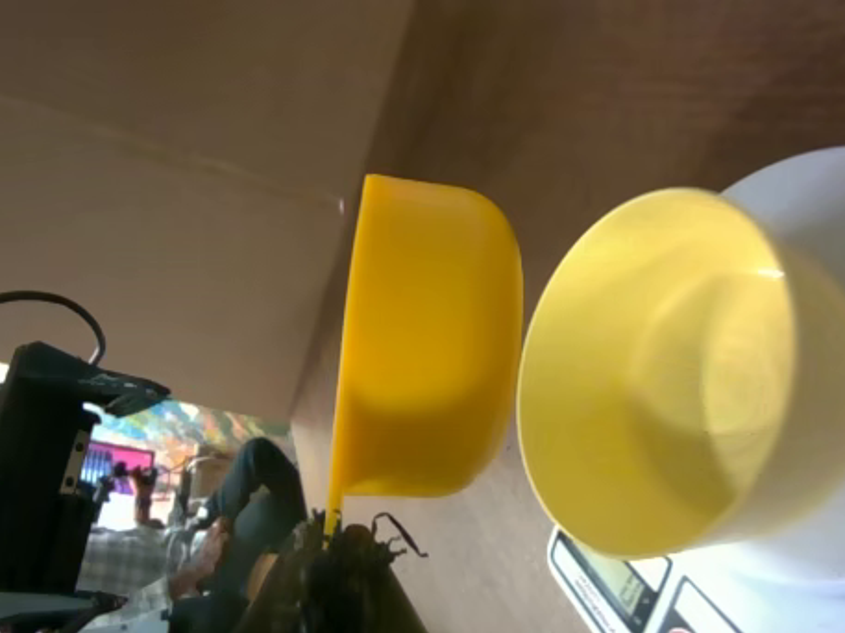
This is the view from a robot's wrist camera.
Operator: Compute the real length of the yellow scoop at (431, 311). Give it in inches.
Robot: Approx. 2.2 inches
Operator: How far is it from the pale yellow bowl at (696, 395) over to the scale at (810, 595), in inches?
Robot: Approx. 2.7 inches
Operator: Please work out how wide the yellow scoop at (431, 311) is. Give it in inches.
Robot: Approx. 1.1 inches
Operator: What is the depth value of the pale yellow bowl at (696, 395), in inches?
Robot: Approx. 8.6 inches
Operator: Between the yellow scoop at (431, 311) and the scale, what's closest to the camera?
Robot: The yellow scoop
